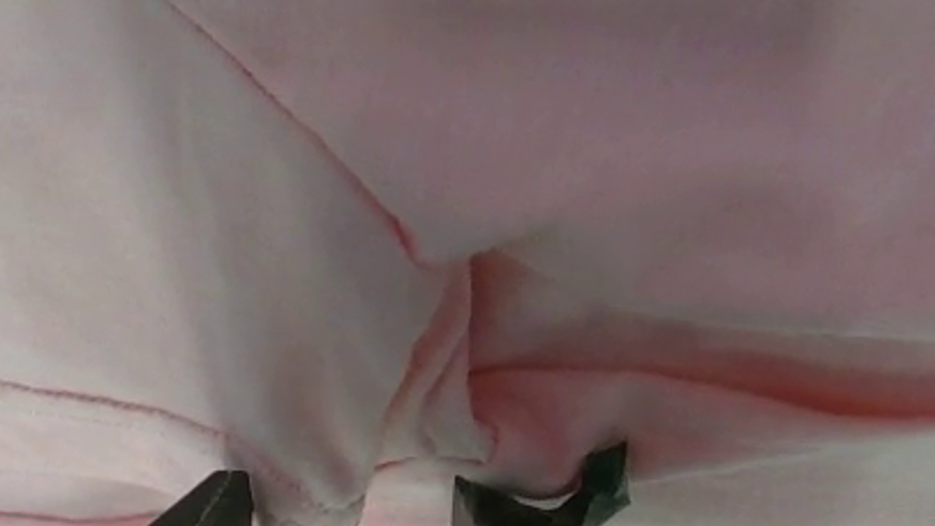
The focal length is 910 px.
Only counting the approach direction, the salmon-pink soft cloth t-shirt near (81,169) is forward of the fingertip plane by 0.6in.
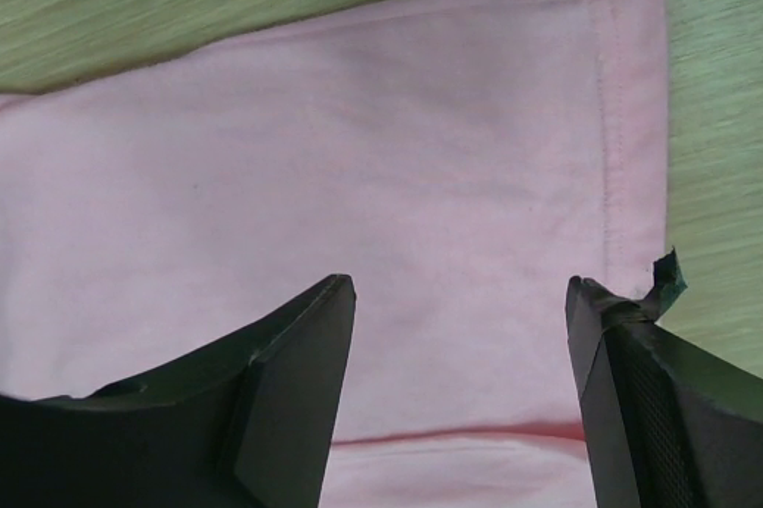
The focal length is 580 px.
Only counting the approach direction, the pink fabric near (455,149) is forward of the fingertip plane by 2.7in.
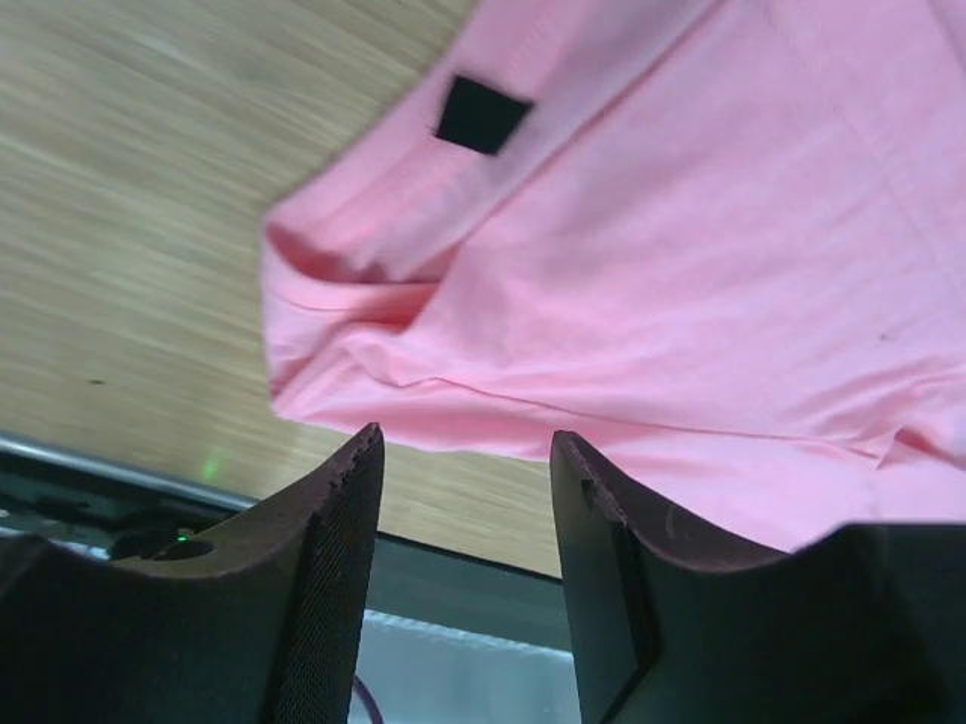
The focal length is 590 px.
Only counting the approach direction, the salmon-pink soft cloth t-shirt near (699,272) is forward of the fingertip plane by 2.3in.
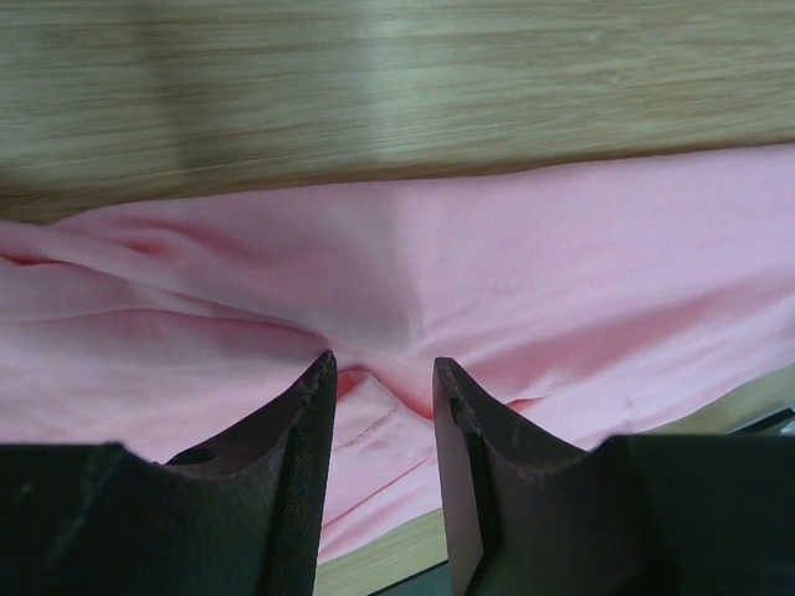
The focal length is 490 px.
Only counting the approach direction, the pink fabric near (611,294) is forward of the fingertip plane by 1.9in.
